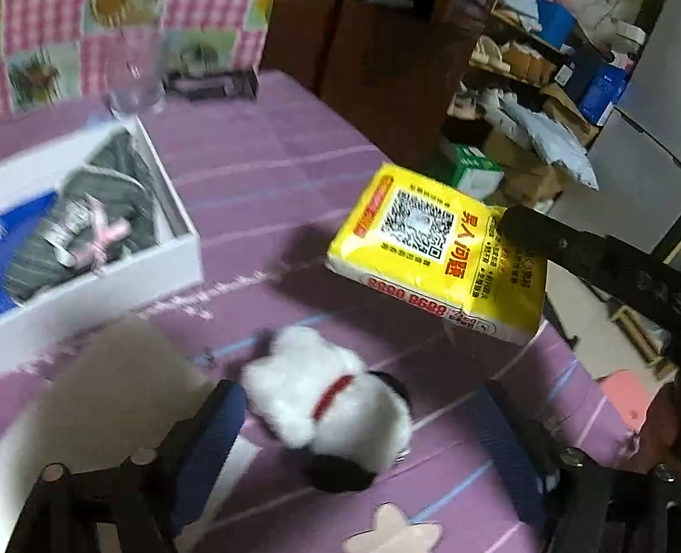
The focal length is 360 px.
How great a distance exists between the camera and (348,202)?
30.7 centimetres

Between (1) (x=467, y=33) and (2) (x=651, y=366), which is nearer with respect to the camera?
(1) (x=467, y=33)

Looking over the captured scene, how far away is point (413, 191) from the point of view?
17.5cm

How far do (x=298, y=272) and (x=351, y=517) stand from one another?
0.158m

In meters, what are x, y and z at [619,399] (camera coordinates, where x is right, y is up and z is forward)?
(0.676, -0.295, 0.622)

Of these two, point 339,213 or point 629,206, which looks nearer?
point 339,213

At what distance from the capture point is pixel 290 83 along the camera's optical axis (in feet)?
1.631

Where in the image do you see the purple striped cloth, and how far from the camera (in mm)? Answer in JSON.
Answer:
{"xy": [258, 179], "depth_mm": 304}

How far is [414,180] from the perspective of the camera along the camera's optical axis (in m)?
0.180

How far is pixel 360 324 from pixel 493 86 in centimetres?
130.2

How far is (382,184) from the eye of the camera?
0.175m

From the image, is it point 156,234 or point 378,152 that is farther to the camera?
point 378,152

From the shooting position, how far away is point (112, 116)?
34.5 centimetres

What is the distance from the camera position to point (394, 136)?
0.811 metres

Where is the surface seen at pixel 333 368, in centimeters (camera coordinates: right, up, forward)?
(-0.3, -4.2, 15.7)

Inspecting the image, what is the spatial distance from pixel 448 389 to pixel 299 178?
0.735ft

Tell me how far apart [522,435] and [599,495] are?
0.030 meters

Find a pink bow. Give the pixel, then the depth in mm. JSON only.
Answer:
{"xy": [103, 237], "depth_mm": 151}

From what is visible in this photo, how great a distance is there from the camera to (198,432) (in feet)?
0.272
